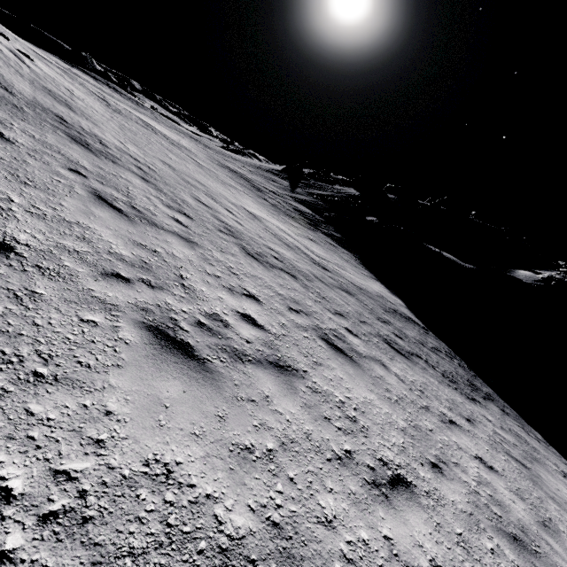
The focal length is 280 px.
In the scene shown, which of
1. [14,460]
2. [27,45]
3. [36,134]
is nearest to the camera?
[14,460]

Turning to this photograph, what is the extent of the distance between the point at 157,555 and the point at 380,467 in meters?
3.10

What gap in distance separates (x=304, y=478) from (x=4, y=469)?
248cm

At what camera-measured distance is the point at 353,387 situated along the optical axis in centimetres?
548

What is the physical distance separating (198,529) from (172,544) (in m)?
0.21

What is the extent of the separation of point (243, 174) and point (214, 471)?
32.8 metres

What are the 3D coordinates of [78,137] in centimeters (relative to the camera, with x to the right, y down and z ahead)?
(-635, -451, 878)

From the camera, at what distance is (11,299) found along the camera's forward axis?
2738 mm

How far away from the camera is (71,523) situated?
5.63ft

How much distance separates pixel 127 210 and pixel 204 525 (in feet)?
20.2

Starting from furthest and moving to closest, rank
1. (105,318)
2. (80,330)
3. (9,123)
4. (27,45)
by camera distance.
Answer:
1. (27,45)
2. (9,123)
3. (105,318)
4. (80,330)

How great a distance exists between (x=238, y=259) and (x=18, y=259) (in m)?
5.24

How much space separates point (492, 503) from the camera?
4836mm

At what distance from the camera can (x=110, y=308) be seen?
135 inches

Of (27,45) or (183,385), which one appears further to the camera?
(27,45)

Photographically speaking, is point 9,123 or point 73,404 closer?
point 73,404

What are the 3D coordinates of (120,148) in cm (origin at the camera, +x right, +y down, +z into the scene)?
(-618, -511, 1072)

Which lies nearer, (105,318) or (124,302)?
(105,318)

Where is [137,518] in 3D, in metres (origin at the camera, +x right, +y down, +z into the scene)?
(-0.99, 1.59, 1.92)

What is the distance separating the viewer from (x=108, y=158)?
29.3 feet

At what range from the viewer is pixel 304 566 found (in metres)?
2.27

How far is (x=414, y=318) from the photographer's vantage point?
16.4 metres

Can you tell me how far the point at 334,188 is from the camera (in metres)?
46.7
